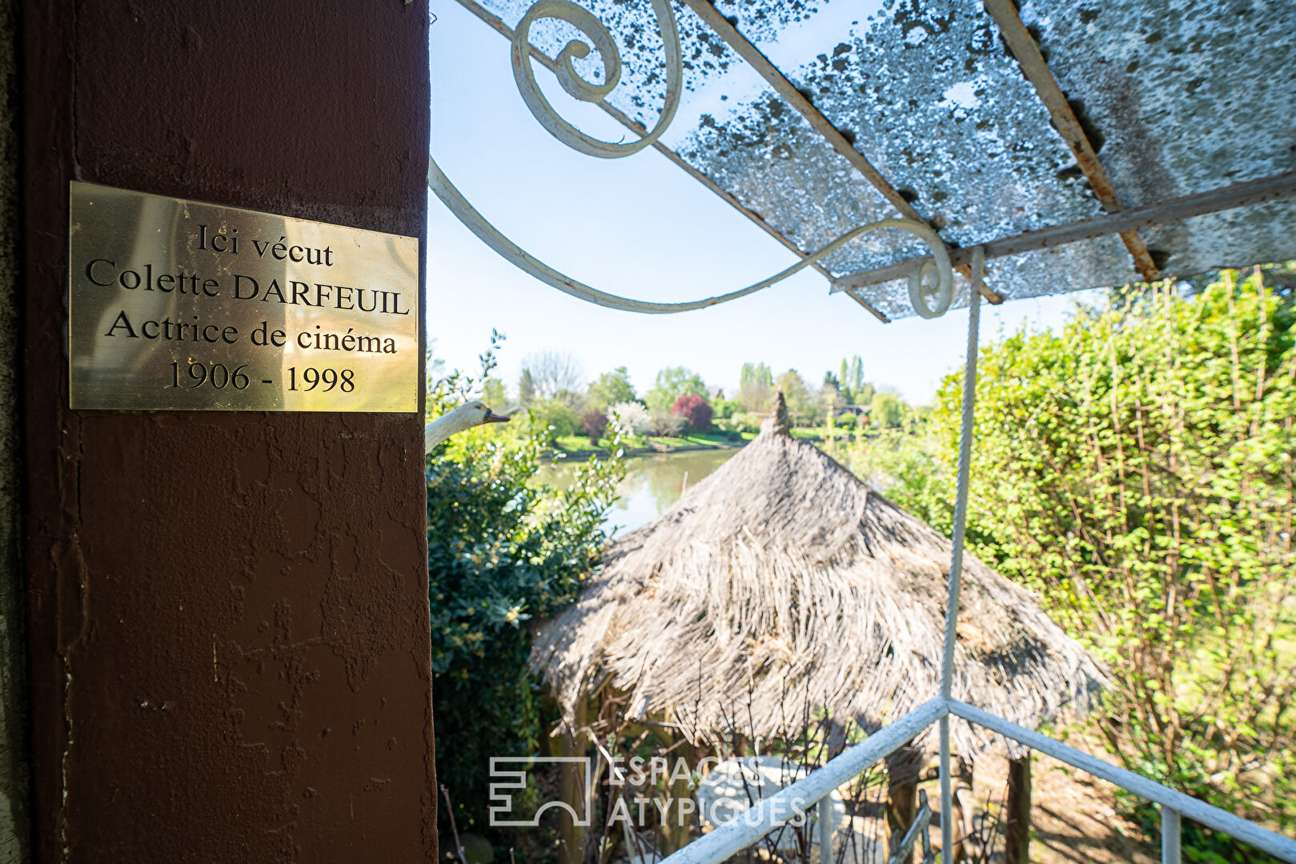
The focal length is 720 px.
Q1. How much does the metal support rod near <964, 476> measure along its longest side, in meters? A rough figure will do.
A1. 1.0 m

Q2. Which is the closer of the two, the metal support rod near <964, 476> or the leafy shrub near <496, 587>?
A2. the metal support rod

